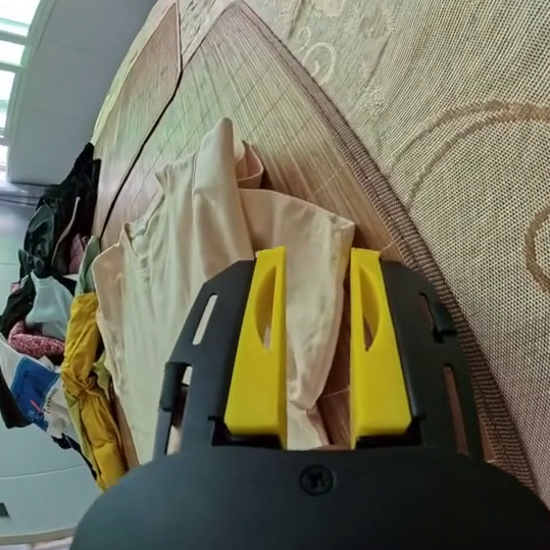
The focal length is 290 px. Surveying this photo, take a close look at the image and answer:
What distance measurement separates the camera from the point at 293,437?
20.6 centimetres

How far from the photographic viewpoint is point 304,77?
0.701ft

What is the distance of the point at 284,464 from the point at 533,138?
0.141 m

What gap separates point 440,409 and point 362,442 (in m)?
0.021

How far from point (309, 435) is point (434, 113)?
22.4cm

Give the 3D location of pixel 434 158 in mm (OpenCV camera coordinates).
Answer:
(82, -62, 127)

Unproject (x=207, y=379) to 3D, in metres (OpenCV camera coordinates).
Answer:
(-0.019, 0.028, 0.073)

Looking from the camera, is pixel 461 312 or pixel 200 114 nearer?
pixel 461 312

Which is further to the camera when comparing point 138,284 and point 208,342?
point 138,284

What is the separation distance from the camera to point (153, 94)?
1.804 feet

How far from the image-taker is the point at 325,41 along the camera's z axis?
0.187 metres

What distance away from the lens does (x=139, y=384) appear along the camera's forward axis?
47.6cm

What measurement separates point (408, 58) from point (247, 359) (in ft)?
0.571

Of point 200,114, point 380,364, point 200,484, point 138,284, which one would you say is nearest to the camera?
point 200,484

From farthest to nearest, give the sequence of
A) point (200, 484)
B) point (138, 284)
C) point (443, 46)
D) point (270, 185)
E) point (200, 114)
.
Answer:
point (138, 284)
point (200, 114)
point (270, 185)
point (443, 46)
point (200, 484)

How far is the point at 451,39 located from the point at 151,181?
1.595ft

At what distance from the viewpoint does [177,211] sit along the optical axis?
0.361 m

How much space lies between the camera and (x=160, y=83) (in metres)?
0.528

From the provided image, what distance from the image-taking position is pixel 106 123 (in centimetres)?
98.7

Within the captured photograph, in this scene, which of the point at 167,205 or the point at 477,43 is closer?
the point at 477,43

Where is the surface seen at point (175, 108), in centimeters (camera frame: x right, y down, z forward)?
(-18.4, -28.5, 43.7)

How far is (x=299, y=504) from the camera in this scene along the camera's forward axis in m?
0.042

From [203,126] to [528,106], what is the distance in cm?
36.6
